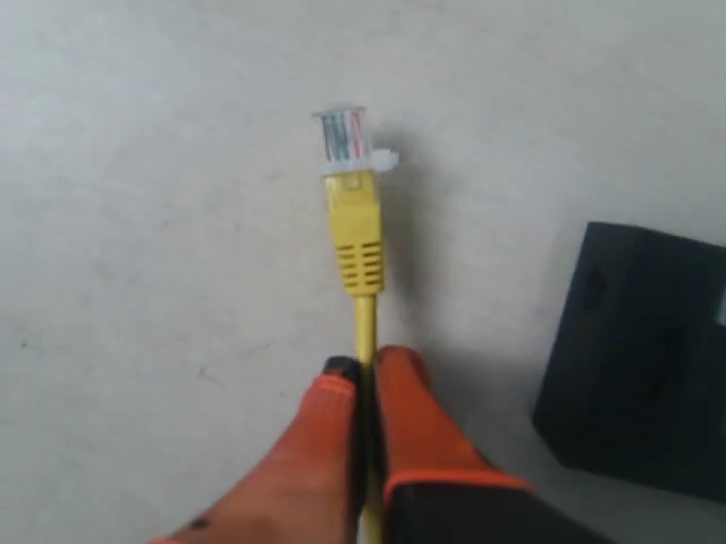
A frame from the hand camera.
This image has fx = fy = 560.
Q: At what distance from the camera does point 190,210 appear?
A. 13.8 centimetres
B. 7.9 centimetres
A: A.
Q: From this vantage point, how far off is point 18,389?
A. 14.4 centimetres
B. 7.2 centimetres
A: A.
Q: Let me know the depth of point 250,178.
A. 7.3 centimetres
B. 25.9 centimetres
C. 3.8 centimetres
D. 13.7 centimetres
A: D.
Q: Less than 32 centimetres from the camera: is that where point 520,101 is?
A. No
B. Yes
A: B.
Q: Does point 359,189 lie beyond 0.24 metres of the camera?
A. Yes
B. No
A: B.
